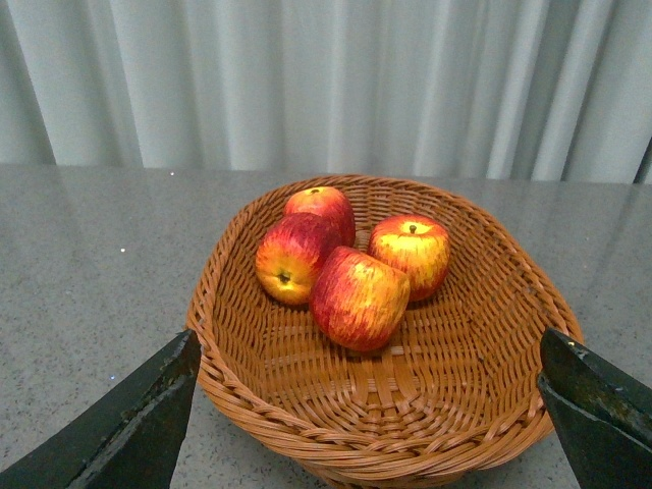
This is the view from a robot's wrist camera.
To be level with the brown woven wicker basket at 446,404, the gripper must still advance 9 cm.
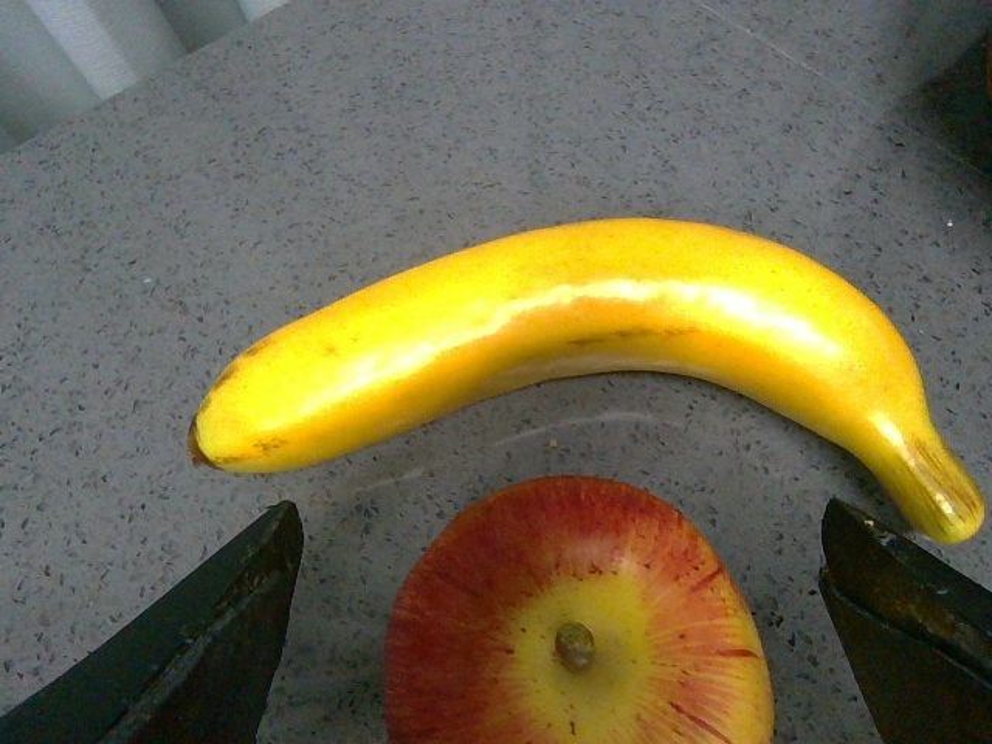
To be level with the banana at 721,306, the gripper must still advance 6 cm.
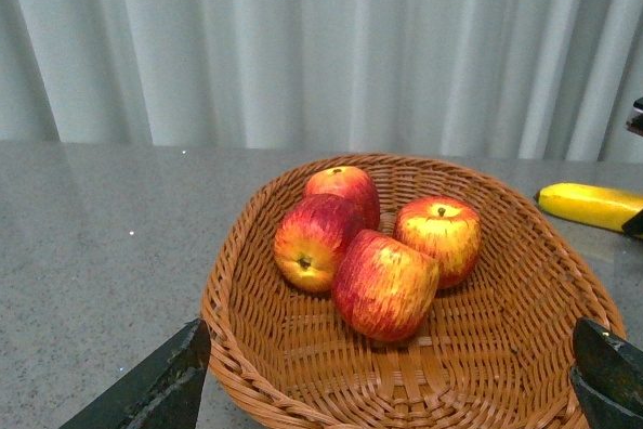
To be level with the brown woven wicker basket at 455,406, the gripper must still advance 9 cm.
